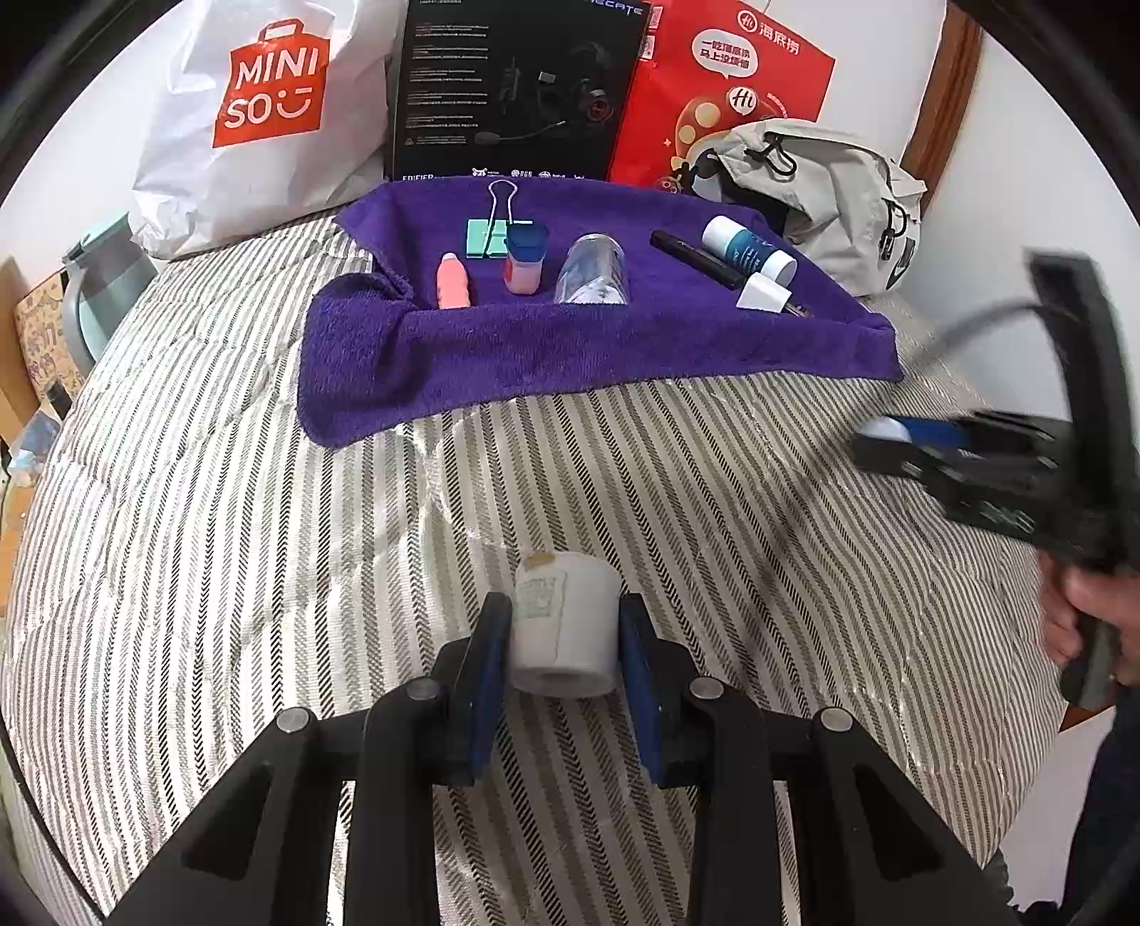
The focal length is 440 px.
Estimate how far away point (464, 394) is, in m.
0.170
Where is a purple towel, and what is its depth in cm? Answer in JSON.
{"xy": [385, 358], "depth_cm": 13.9}
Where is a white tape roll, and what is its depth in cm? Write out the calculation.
Location: (563, 628)
Endpoints: (511, 622), (617, 628)
Size in the image = √((617 - 511)² + (628 - 622)²) = 106 px
Real size ≈ 2.6 cm
Distance = focal length · real size / size in the image = 440 · 2.6 / 106 = 10.8 cm
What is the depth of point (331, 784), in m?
0.061
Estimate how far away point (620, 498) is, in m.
0.158
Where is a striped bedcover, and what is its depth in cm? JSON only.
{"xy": [215, 570], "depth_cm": 11.4}
